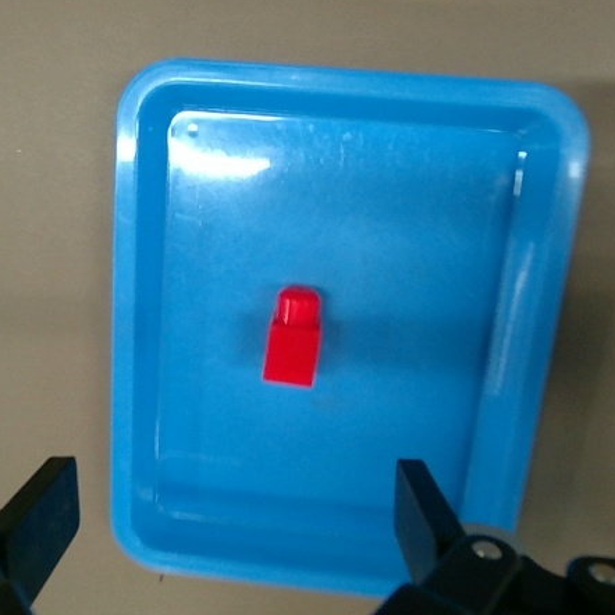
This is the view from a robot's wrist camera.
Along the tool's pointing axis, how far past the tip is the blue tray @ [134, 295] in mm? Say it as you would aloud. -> One hundred sixty-nine millimetres
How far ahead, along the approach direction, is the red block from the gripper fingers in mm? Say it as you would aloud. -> One hundred sixty-one millimetres
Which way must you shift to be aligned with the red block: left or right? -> Right
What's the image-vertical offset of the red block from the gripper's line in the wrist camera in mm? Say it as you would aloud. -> Up by seventeen millimetres
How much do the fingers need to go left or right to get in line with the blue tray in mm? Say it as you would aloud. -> Left by seventy-three millimetres
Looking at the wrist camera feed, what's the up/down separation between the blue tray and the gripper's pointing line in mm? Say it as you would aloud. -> Up by forty-two millimetres
